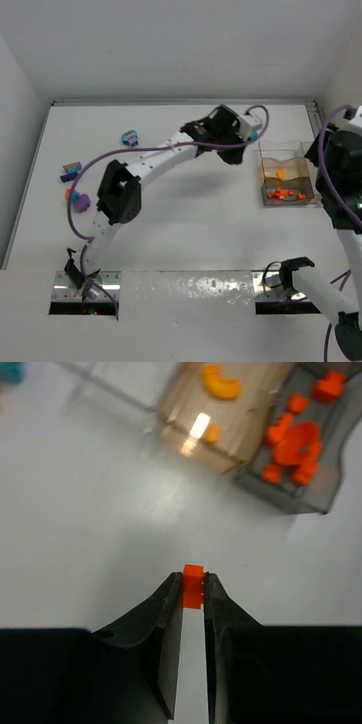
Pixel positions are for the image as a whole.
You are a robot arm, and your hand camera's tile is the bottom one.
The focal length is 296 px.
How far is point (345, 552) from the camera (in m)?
0.32
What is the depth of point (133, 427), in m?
0.28
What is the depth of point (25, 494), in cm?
26.1
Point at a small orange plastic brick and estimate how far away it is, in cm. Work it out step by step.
Pixel: (193, 590)
Edges: (194, 565), (194, 609)
Span in pixels = 609 - 565 = 44 px
Real span ≈ 2.2 cm
Depth = focal length × real span / span in pixels = 296 × 2.2 / 44 = 14.8 cm
